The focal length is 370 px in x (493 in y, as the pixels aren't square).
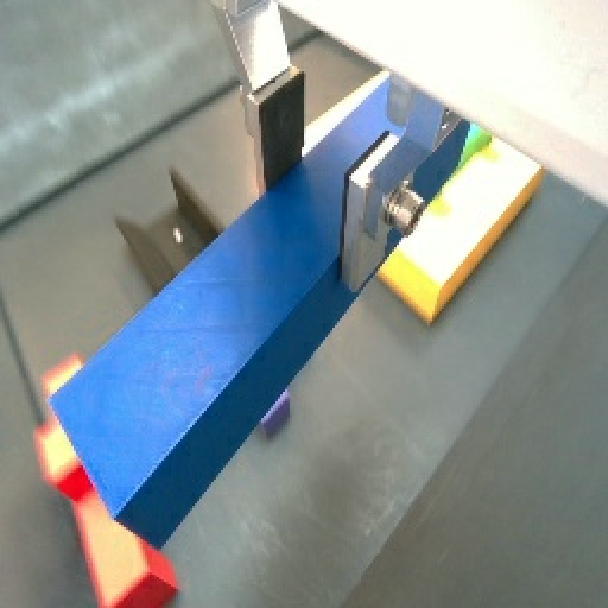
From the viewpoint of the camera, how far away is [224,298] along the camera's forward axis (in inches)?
4.63

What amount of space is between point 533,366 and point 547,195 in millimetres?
239

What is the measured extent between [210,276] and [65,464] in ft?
0.637

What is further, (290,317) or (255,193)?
(255,193)

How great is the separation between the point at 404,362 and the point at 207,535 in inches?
8.82

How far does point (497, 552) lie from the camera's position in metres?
0.236

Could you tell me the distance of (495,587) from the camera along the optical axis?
0.221 metres

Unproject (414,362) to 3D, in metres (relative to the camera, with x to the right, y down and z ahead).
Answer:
(0.121, 0.045, 0.381)

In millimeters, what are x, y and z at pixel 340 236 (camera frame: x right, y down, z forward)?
(15, -17, 128)

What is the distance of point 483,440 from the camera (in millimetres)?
311

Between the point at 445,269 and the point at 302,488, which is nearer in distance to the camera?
the point at 302,488

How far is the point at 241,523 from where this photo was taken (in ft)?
1.038

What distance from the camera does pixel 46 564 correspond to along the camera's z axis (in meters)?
0.305

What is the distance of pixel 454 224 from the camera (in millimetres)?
392

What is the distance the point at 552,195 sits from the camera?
1.589ft

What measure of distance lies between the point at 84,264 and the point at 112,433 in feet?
1.428

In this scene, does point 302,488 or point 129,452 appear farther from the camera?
point 302,488

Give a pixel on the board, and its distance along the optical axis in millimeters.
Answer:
(464, 222), 393 millimeters
